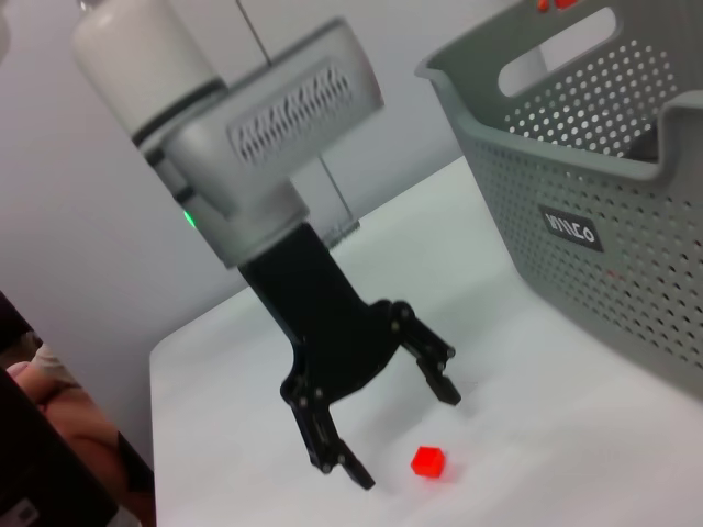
Is it pixel (252,427) or pixel (29,321) that's closer to the camera?

pixel (252,427)

Is it pixel (243,494) or pixel (277,98) that's closer to the camera?

pixel (277,98)

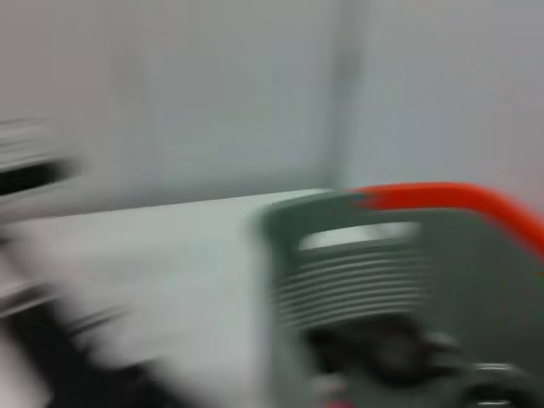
Is it pixel (365,138) or pixel (448,33) that's closer to the camera?

pixel (448,33)

Is it pixel (374,359) or pixel (78,130) that's closer to the camera?

pixel (374,359)

